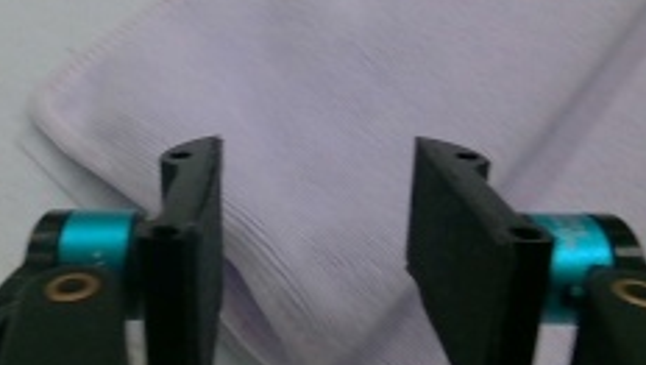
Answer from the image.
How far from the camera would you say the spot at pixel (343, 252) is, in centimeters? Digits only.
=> 15.2
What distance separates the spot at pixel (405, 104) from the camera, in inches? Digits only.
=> 7.2
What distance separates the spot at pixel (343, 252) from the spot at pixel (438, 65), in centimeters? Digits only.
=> 7.4
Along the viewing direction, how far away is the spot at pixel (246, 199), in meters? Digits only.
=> 0.158
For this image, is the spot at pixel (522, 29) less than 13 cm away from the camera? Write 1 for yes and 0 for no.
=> 0
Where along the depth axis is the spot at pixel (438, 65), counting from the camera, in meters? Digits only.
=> 0.192
